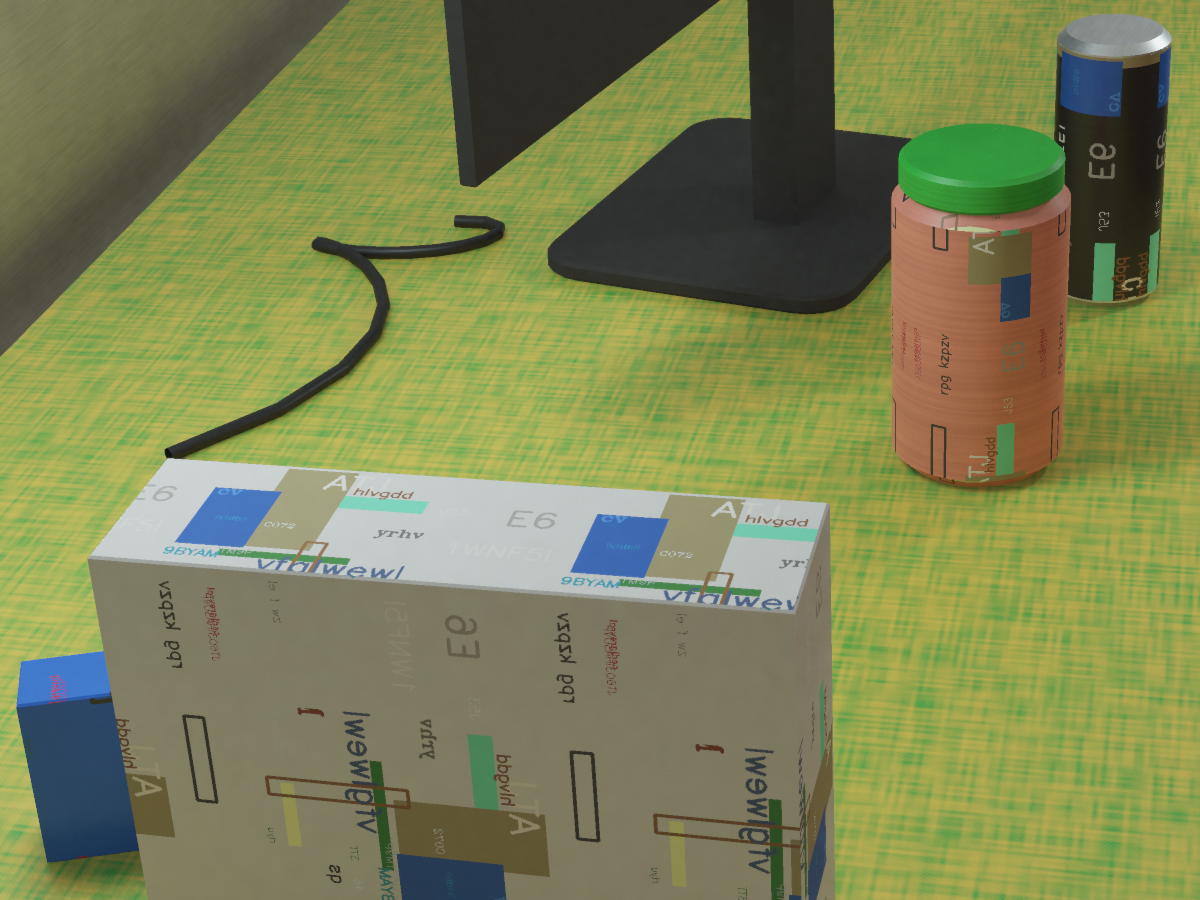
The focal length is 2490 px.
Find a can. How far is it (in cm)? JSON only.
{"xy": [1113, 153], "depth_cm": 117.8}
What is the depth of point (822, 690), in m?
0.755
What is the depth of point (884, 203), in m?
1.324
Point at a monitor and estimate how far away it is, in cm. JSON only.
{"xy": [703, 176], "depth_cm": 137.1}
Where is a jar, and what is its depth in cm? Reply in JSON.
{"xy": [979, 303], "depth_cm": 102.3}
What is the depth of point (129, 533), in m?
0.751
